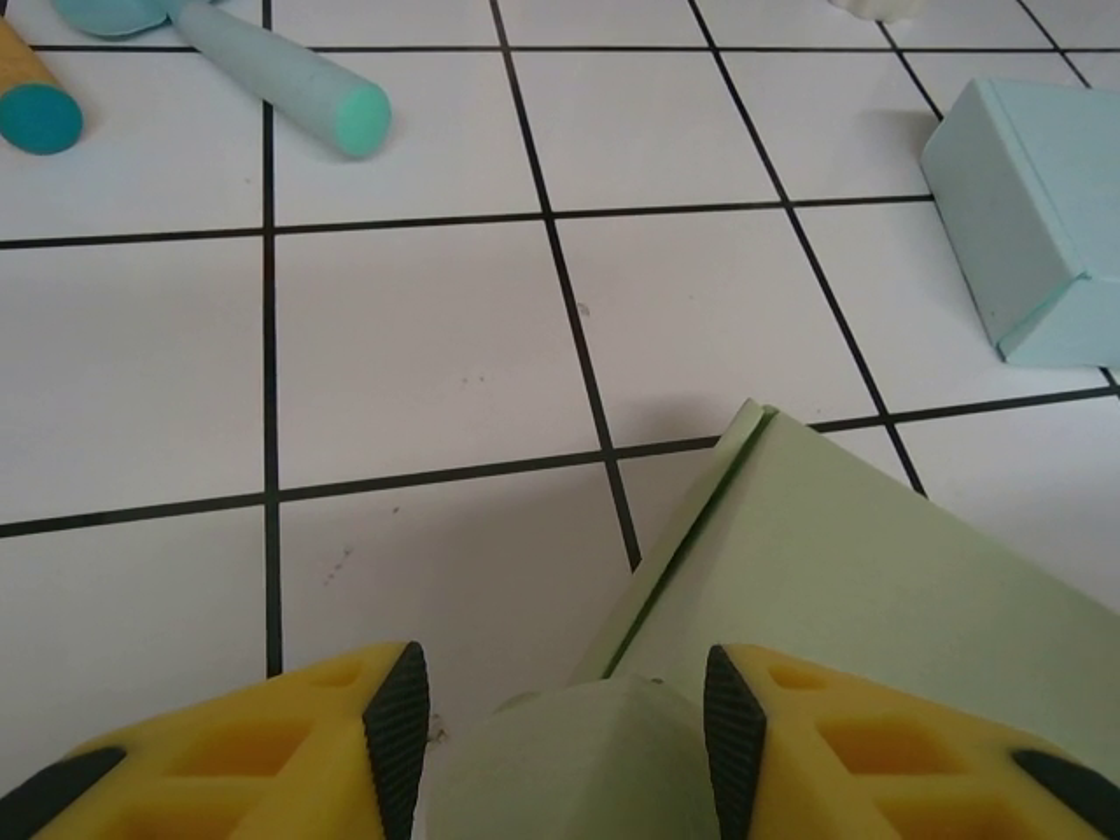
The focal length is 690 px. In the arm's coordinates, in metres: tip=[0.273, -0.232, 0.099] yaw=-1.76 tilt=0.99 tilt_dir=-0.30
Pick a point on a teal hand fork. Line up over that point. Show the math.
Teal hand fork: pixel (328, 100)
Going straight down, the gripper lands at: (504, 740)
Gap right in the image ~ -0.069 m
Gap up in the image ~ 0.192 m
Image right, in the arm's axes = (cos(yaw), sin(yaw)) = (cos(-1.76), sin(-1.76)) = (-0.188, -0.982)
Image up, in the arm's axes = (-sin(yaw), cos(yaw)) = (0.982, -0.188)
Move = gap right * image right + gap up * image up = -0.069 * (-0.188, -0.982) + 0.192 * (0.982, -0.188) = (0.202, 0.032) m
New position = tip + move = (0.273, -0.232) + (0.202, 0.032) = (0.475, -0.200) m
Distance to move = sqrt(0.202**2 + 0.032**2) = 0.205 m
Lined up before moving (within 0.02 m)? 0.205 >= 0.02, so no
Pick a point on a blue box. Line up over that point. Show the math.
Blue box: pixel (1021, 165)
Going straight down, the gripper lands at: (504, 740)
Gap right in the image ~ 0.175 m
Gap up in the image ~ 0.185 m
Image right, in the arm's axes = (cos(yaw), sin(yaw)) = (cos(-1.76), sin(-1.76)) = (-0.188, -0.982)
Image up, in the arm's axes = (-sin(yaw), cos(yaw)) = (0.982, -0.188)
Move = gap right * image right + gap up * image up = 0.175 * (-0.188, -0.982) + 0.185 * (0.982, -0.188) = (0.149, -0.207) m
New position = tip + move = (0.273, -0.232) + (0.149, -0.207) = (0.422, -0.439) m
Distance to move = sqrt(0.149**2 + (-0.207)**2) = 0.255 m
Lined up before moving (within 0.02 m)? 0.255 >= 0.02, so no
